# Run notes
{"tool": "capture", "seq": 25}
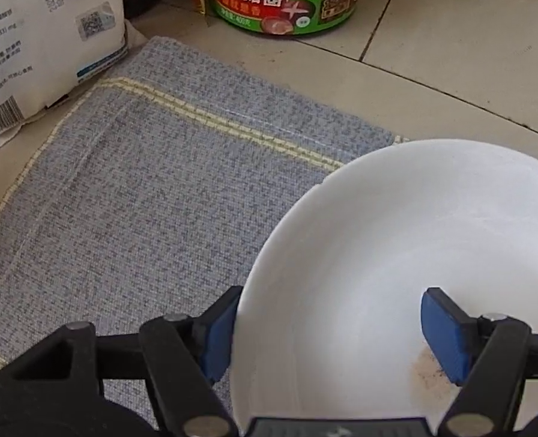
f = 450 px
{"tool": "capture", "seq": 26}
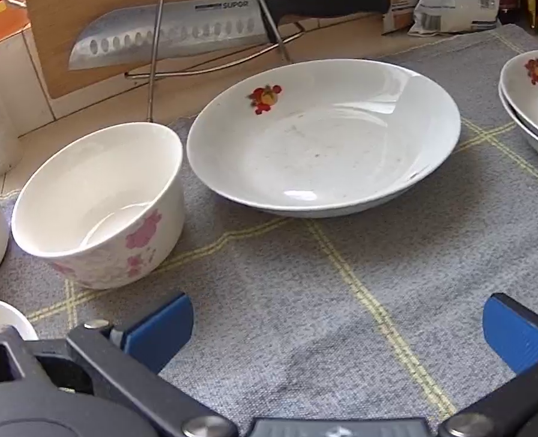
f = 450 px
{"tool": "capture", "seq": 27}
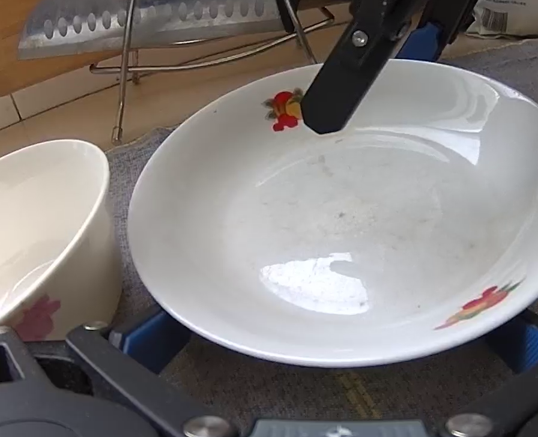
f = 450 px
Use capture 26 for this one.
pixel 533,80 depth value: 0.302 m
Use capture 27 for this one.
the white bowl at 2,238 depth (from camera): 0.182 m
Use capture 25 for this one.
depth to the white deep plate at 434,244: 0.169 m
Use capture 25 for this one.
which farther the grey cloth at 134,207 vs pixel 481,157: the grey cloth at 134,207
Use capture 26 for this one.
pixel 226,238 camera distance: 0.266 m
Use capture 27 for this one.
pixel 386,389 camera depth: 0.135 m
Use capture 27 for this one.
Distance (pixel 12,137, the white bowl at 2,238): 0.198 m
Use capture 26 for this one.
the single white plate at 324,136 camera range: 0.319 m
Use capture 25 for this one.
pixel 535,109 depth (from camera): 0.228 m
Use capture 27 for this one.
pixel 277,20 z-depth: 0.273 m
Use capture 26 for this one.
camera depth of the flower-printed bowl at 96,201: 0.285 m
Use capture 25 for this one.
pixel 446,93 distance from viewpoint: 0.230 m
